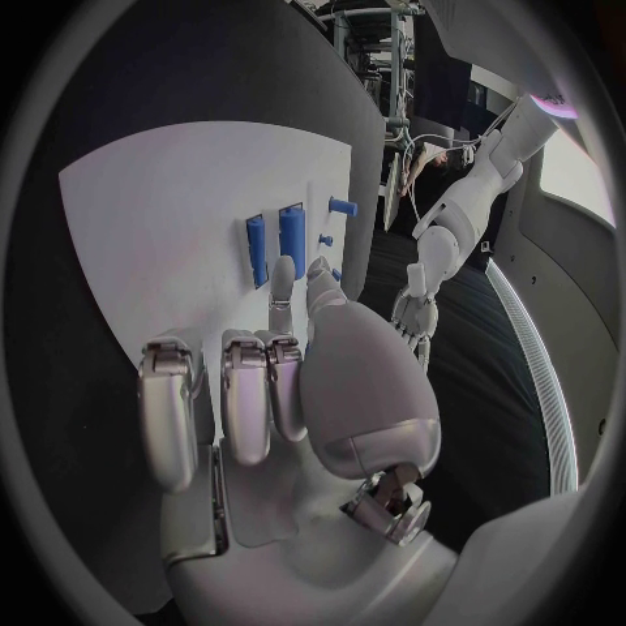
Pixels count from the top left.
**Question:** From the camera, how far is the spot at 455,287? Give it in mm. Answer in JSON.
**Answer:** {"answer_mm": 1514}

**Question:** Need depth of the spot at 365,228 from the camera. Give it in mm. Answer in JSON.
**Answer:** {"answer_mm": 557}

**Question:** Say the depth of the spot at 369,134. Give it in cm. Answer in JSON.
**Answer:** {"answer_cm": 36}

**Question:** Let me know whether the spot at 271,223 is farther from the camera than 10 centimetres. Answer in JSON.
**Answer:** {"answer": true}

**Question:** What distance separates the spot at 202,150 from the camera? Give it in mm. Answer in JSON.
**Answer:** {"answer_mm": 88}

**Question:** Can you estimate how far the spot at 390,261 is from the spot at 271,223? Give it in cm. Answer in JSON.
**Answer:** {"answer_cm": 192}

